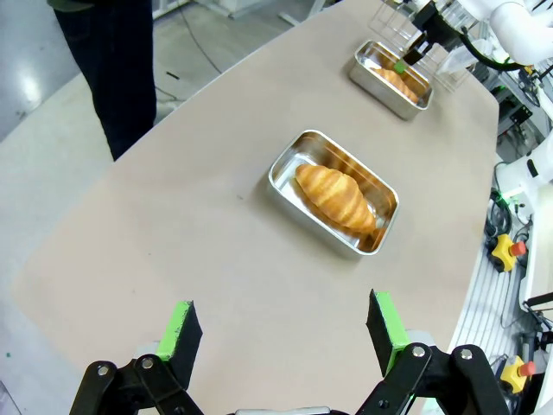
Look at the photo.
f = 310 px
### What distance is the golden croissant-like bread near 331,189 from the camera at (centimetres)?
From the viewpoint of this photo, the golden croissant-like bread near 331,189 is 43.9 centimetres away.

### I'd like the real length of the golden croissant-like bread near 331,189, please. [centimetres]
The span of the golden croissant-like bread near 331,189 along its longest direction is 13.9 centimetres.

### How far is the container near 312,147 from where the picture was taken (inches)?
From the viewpoint of this photo, the container near 312,147 is 18.3 inches away.

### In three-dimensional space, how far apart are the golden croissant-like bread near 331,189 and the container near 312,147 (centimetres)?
Straight-line distance, the golden croissant-like bread near 331,189 to the container near 312,147: 7.5 centimetres.

